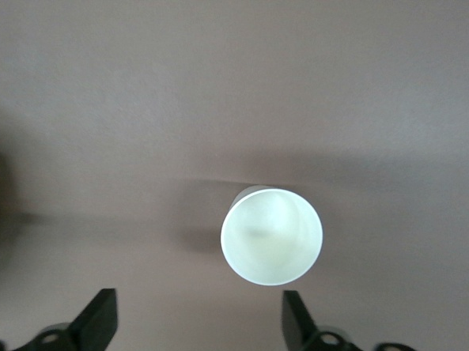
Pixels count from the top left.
how much further forward from the fingertips to the cup seen at column 271, row 229
[m]
Answer:
Around 0.153m
Relative to the TCP, is the cup seen at column 271, row 229 off to the right? (yes/no)
Answer:
Yes
How big a vertical shift, in the gripper's frame, aims the gripper at the cup seen at column 271, row 229? [m]
Answer:
Up by 0.011m
